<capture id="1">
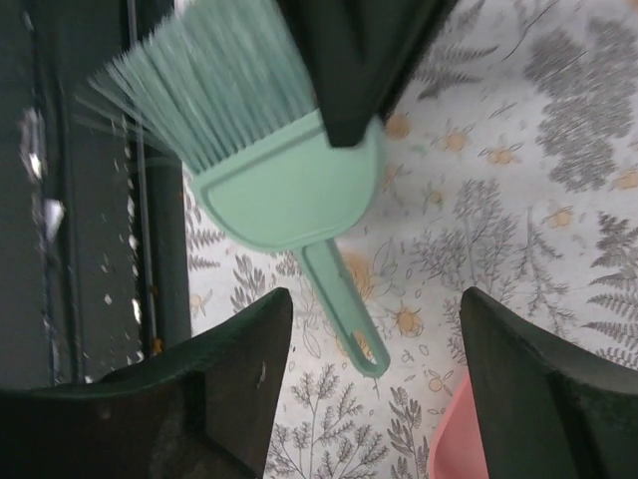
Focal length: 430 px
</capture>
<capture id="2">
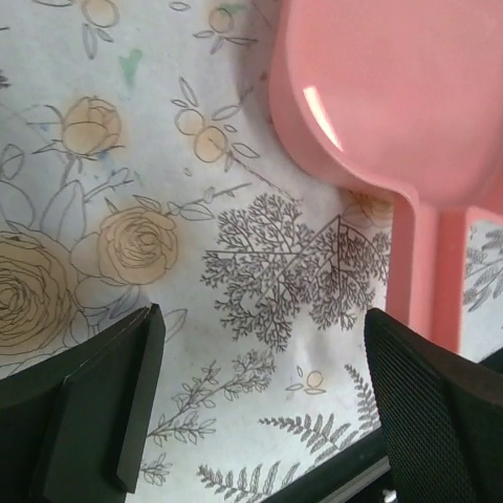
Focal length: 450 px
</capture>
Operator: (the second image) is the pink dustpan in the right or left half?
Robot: right
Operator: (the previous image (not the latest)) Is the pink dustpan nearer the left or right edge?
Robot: right
